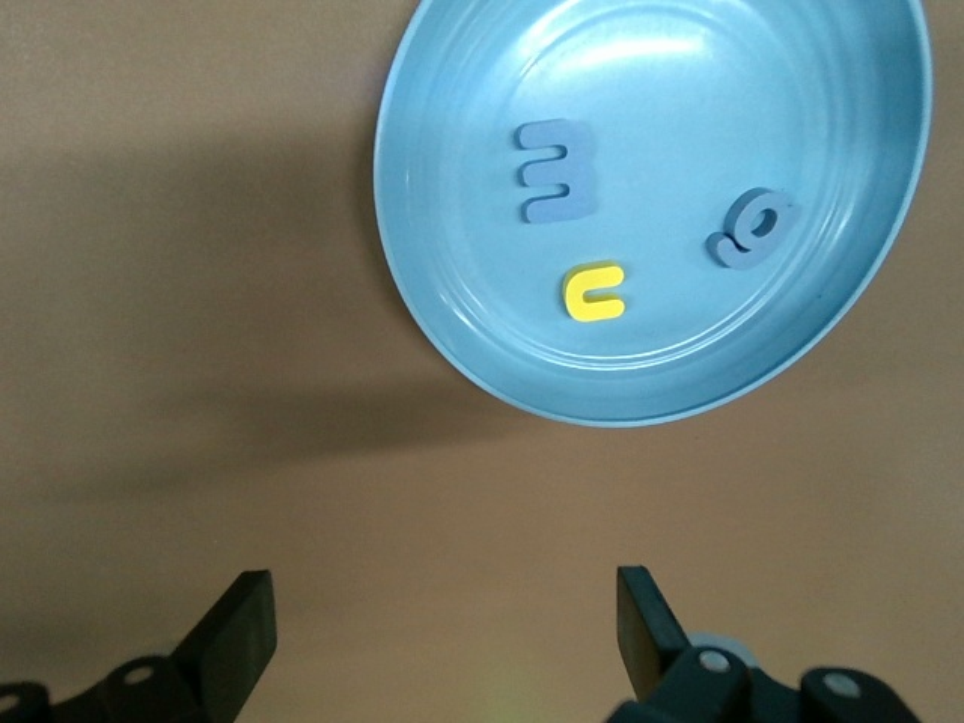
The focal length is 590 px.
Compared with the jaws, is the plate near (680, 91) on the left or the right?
Right, I think.
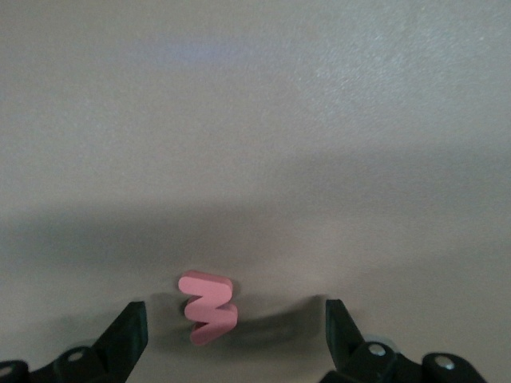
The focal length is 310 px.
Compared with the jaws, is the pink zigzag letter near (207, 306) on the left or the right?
Left, I think.
